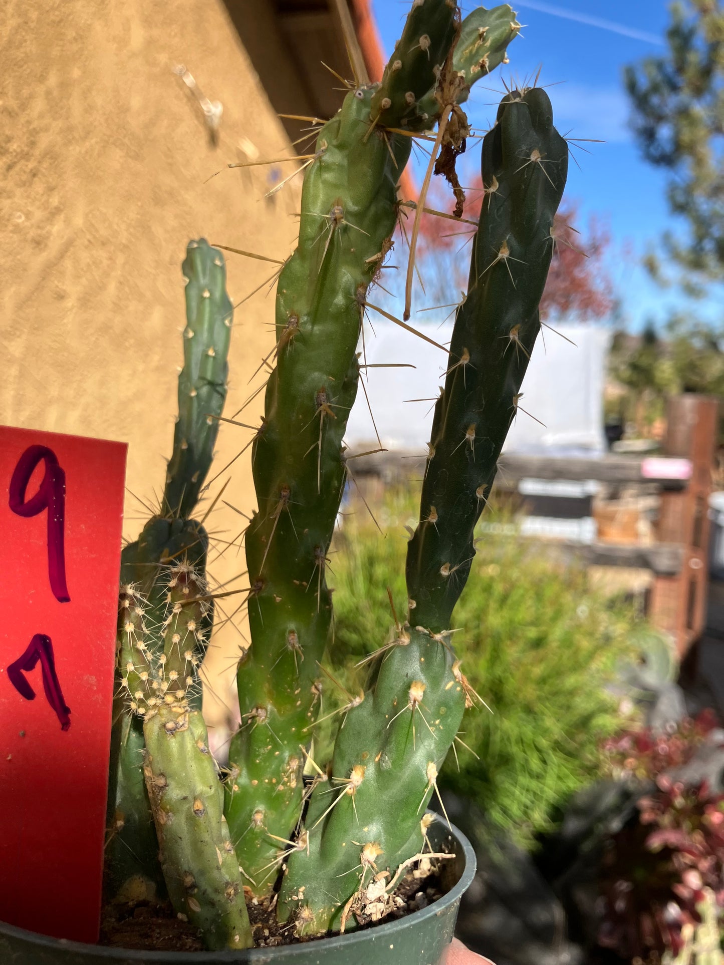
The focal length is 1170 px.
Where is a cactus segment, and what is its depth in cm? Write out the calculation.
Location: (441, 542)
Edges: (337, 924), (545, 95)
Size in pixels = √((545 - 337)² + (924 - 95)²) = 855 px
Physical size ≈ 17.5 cm
Distance = focal length × physical size / size in pixels = 1170 × 17.5 / 855 = 23.9 cm
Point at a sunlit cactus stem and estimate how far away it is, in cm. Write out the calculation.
Location: (307, 475)
Edges: (249, 887), (359, 93)
Size in pixels = √((359 - 249)² + (887 - 93)²) = 802 px
Physical size ≈ 16.5 cm
Distance = focal length × physical size / size in pixels = 1170 × 16.5 / 802 = 24.1 cm
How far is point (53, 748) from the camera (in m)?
0.225
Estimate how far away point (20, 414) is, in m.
0.350
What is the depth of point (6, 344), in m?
0.338
